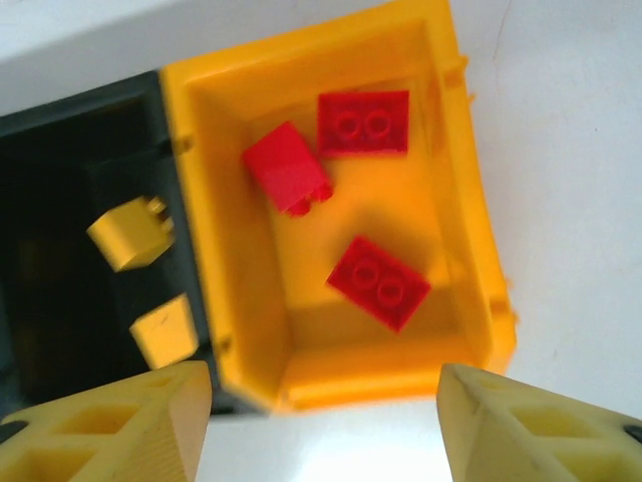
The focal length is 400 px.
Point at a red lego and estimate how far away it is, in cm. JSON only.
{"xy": [375, 280], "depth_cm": 21.1}
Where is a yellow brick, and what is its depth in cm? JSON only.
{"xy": [130, 236], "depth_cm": 23.0}
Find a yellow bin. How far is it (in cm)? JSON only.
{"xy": [297, 348], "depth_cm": 24.1}
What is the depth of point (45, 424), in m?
0.063
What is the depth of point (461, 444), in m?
0.080
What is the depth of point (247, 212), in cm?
20.6
